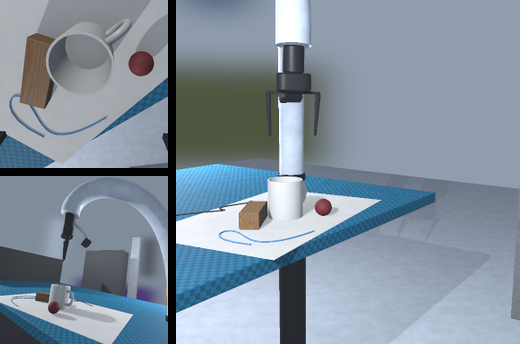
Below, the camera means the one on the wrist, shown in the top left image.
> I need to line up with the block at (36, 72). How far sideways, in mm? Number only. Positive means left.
+92
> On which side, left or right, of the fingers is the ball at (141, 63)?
right
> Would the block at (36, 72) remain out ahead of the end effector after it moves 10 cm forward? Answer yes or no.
yes
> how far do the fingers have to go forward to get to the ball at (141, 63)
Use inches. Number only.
5.8
